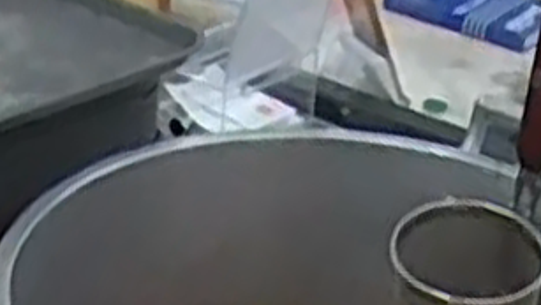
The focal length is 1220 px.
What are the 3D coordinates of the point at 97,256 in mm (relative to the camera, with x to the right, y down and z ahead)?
(-159, 96, 1121)

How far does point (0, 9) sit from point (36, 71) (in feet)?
0.507

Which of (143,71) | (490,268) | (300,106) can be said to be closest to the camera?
(490,268)

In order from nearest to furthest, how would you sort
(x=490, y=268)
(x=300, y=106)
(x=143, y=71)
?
1. (x=490, y=268)
2. (x=143, y=71)
3. (x=300, y=106)

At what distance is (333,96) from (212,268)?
14.11 inches

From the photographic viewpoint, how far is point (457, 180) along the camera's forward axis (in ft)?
3.407

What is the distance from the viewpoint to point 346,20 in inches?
54.13

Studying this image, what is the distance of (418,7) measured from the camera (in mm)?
1654

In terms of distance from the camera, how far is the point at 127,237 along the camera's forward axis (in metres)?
1.107

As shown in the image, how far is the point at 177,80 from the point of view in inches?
51.77

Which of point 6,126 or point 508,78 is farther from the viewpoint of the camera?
point 508,78

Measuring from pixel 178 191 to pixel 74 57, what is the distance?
159mm

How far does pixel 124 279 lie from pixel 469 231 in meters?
0.337

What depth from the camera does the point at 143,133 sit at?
114.2cm

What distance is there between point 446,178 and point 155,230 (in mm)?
262

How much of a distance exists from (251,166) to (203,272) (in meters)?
0.119

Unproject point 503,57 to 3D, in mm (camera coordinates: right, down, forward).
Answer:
(262, -108, 1402)

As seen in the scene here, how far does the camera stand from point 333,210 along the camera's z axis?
3.567ft

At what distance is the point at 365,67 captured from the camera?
1.398m

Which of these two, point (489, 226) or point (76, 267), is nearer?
point (489, 226)

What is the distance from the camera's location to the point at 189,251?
3.647ft

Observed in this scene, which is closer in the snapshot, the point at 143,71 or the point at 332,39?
the point at 143,71

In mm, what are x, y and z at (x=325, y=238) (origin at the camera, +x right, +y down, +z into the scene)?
(48, 76, 1097)
